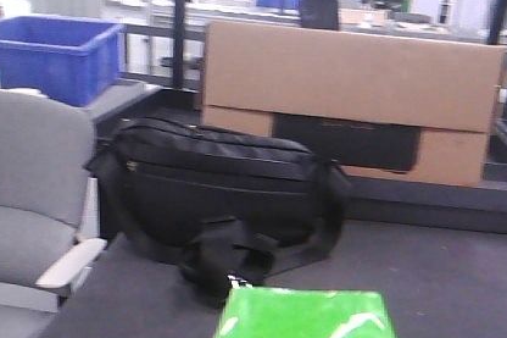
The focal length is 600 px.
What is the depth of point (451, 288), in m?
0.806
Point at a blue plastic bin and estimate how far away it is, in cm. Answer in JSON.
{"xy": [65, 56], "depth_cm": 144.6}
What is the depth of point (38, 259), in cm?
121.8
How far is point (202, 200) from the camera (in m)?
0.817
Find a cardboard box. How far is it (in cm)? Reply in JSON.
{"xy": [397, 107], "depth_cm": 92.8}
